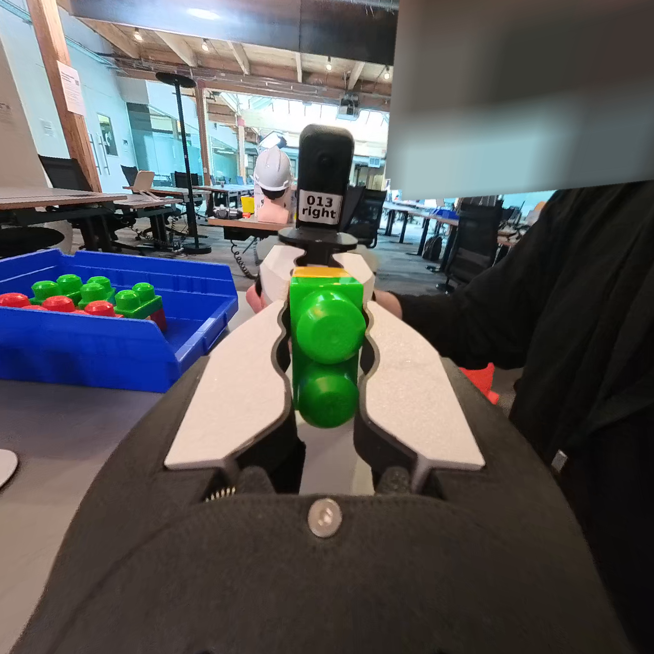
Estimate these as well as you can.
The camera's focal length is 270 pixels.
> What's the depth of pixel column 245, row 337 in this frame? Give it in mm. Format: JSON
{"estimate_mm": 101}
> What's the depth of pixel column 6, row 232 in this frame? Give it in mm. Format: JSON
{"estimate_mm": 2018}
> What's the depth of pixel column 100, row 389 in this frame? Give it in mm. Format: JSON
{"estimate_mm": 317}
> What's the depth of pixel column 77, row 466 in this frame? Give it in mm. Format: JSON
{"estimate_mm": 235}
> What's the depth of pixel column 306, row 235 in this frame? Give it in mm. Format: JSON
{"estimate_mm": 242}
